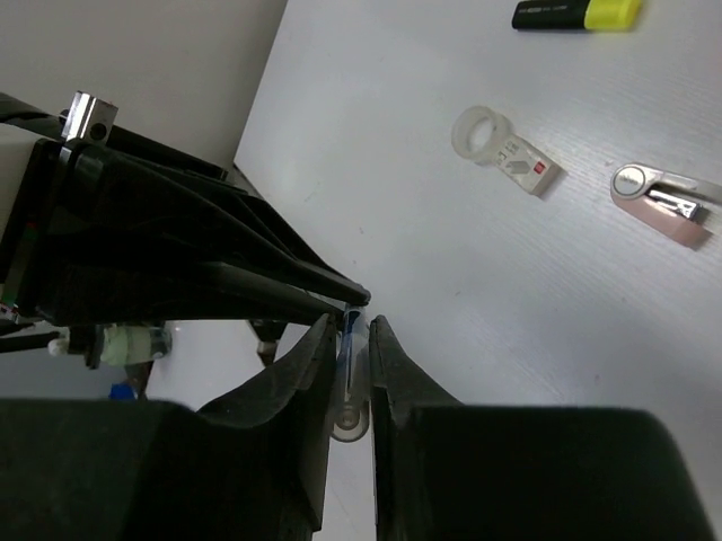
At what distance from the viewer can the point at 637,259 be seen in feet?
1.064

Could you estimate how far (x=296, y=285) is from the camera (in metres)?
0.187

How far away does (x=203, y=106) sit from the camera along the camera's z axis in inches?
31.01

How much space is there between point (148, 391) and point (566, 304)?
1.067m

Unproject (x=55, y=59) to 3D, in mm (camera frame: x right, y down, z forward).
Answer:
(-462, -306, 642)

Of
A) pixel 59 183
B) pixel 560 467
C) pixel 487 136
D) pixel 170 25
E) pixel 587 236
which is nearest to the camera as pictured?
pixel 560 467

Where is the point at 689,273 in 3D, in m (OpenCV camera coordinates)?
(0.219, 0.004, 0.301)

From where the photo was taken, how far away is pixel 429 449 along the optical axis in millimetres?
32

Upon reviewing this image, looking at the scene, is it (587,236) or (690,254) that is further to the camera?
(587,236)

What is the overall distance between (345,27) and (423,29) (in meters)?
0.152

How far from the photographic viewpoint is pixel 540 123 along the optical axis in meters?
0.386

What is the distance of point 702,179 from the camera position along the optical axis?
0.298 m

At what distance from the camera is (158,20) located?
68.1cm

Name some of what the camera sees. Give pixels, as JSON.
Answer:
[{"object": "pen", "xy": [353, 367]}, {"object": "yellow-capped highlighter", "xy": [577, 14]}]

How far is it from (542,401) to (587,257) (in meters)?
0.126

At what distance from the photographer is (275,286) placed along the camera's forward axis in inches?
7.46

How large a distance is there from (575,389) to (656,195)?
159mm

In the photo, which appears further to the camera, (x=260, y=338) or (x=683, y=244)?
(x=260, y=338)
